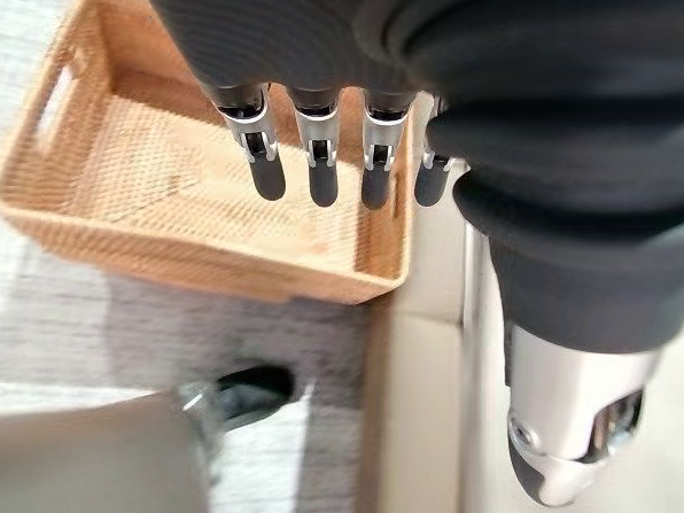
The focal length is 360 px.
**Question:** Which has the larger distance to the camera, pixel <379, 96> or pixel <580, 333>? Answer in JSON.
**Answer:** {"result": "pixel <379, 96>"}

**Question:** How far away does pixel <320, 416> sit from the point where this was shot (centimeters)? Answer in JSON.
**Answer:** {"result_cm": 52.2}

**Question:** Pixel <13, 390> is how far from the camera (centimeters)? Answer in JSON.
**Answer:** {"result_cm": 42.9}

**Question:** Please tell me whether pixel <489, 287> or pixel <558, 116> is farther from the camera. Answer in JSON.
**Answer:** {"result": "pixel <489, 287>"}

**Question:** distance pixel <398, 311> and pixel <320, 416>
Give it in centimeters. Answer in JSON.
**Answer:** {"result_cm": 23.9}

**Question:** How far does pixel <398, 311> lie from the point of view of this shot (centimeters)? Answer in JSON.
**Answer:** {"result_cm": 39.4}

